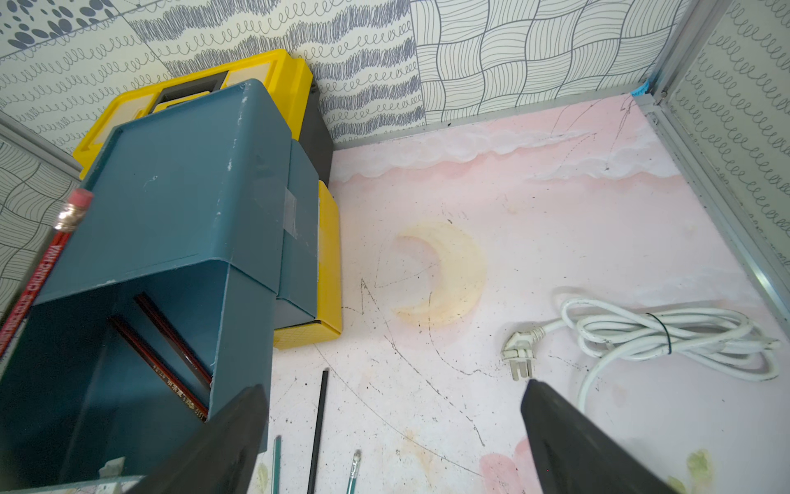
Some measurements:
Prompt: How far are the pincers' tips from the black pencil @ 325,378? Use cm.
Response: 29.4

